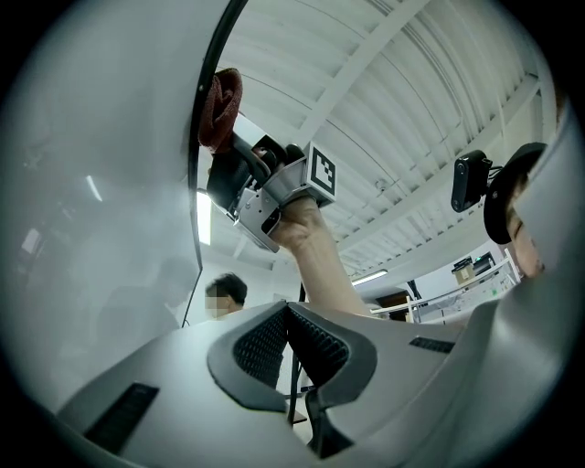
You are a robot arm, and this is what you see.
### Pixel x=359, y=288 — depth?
3.50 meters.

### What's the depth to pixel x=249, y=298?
Maybe 2.55 meters.

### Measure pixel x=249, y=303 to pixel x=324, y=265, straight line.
Close to 2.81 meters.

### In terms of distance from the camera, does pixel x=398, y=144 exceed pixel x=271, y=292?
No

